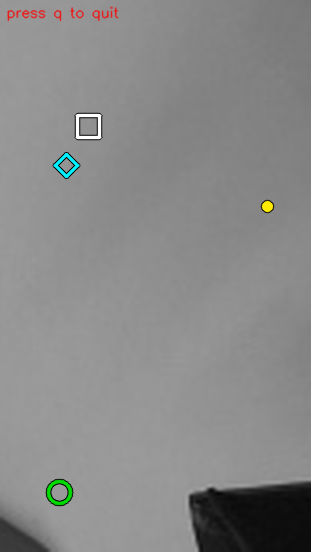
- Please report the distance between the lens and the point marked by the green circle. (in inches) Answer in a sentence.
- The z-distance from the camera to the point marked by the green circle is 7.3 inches.
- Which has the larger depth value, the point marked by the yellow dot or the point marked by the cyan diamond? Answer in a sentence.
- Between the point marked by the yellow dot and the point marked by the cyan diamond, the object deeper in the scene is the point marked by the cyan diamond.
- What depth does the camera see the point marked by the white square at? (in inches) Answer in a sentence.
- The point marked by the white square appears at a camera distance of 6.4 inches.
